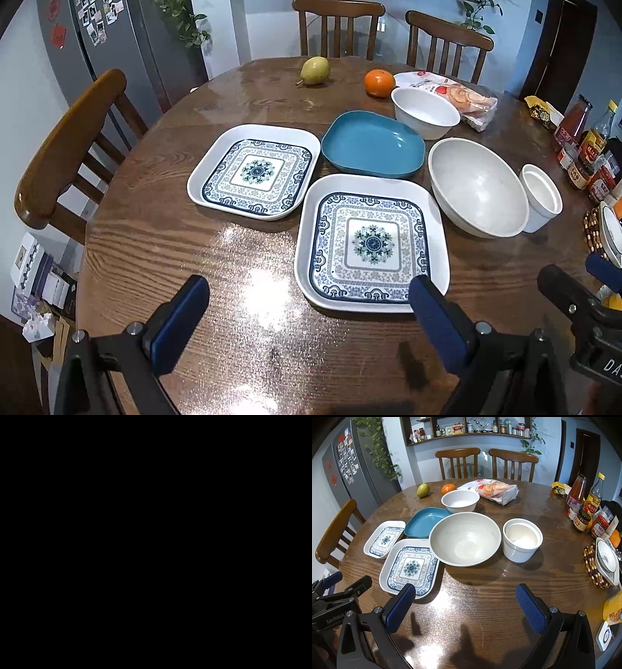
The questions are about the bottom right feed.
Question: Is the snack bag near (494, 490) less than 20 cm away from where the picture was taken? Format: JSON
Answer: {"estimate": false}

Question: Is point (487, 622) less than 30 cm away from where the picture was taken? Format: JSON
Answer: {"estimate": true}

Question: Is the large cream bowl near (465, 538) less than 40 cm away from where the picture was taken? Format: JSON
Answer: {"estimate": true}

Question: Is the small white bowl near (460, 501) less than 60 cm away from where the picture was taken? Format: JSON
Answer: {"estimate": true}

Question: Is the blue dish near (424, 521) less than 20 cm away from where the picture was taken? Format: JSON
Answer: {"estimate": false}

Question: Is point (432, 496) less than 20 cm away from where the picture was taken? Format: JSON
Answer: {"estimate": false}

